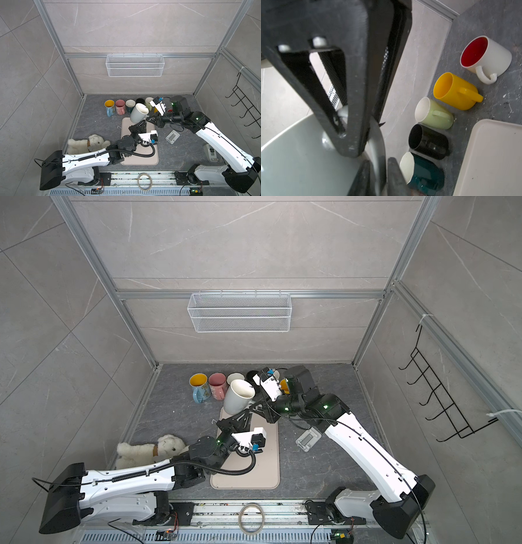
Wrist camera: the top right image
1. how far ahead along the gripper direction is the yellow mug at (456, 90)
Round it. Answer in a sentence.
It's 27 cm.
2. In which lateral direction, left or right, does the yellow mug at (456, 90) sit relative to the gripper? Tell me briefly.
The yellow mug at (456, 90)? right.
